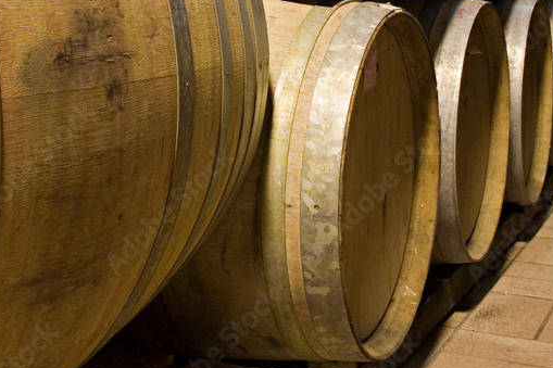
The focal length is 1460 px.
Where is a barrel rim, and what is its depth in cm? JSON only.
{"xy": [449, 84], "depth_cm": 296.6}
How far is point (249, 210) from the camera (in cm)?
240.4
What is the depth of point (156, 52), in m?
2.002
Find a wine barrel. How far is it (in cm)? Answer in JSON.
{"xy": [323, 200], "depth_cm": 235.8}
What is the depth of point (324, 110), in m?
2.392
